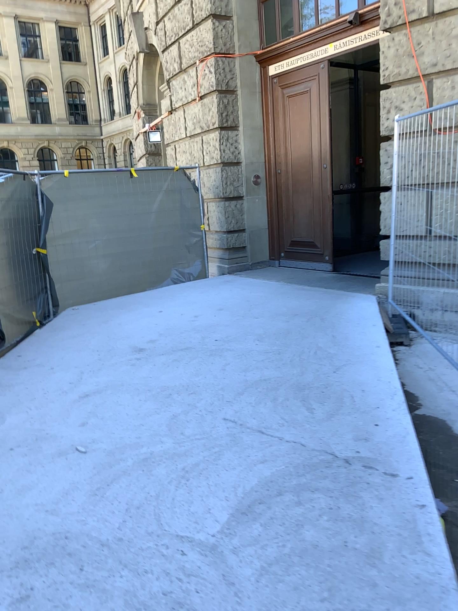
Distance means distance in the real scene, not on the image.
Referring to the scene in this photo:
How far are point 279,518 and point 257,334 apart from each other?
2600 millimetres

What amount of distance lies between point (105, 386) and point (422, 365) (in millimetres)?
2609

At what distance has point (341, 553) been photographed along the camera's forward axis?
2.04 meters

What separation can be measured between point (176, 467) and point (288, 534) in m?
0.78

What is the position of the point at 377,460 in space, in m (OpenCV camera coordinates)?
(0.76, 0.81, 2.64)

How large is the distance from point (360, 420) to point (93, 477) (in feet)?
5.12

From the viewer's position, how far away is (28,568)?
2.08 meters

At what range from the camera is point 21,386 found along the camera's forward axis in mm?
4031

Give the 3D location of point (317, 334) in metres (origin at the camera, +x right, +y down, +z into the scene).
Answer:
(0.79, 0.28, 4.62)

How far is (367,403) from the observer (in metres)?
3.26

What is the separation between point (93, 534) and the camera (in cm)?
225

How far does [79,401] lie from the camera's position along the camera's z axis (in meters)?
3.65

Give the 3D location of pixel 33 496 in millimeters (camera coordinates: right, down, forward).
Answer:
(-989, 970, 2570)

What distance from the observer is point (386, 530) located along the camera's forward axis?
2.16m

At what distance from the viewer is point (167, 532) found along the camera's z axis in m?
2.23

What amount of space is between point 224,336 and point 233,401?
55.2 inches

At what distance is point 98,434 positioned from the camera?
3141 mm

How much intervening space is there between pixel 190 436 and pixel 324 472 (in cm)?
84
